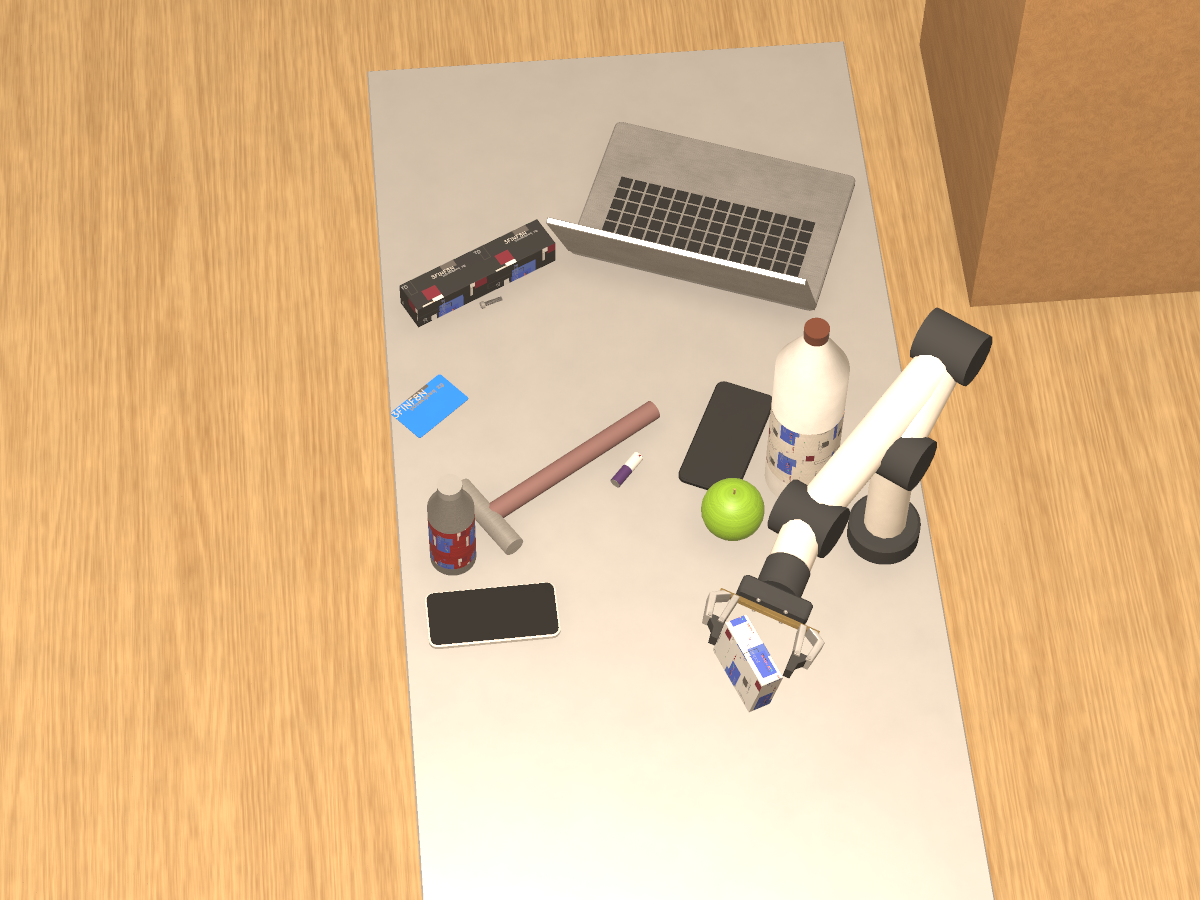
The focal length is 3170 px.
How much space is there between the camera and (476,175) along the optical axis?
164.69 inches

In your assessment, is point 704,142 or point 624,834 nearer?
point 624,834

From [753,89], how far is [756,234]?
0.839ft

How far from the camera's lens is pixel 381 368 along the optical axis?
16.404 ft

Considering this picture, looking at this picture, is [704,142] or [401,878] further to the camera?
[401,878]

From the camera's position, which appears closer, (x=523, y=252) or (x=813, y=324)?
(x=813, y=324)

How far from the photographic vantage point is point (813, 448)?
12.464 ft

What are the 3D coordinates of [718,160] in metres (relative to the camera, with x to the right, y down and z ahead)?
(0.156, -0.382, 4.186)

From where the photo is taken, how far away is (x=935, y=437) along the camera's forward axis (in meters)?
4.939

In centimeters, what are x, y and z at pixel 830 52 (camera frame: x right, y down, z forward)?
(31.3, -54.0, 430.7)

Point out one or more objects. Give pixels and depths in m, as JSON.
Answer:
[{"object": "hammer", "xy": [552, 476], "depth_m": 3.894}, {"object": "bottle", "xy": [451, 527], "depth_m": 3.750}]

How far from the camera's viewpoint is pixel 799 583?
11.972 ft

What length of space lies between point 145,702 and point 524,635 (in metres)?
1.061

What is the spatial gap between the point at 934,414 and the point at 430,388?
0.673m

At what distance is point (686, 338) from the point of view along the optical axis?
13.256 feet

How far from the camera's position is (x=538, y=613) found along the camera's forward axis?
3803mm

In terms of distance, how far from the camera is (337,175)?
521.3 centimetres

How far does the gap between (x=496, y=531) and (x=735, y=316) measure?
0.455 metres
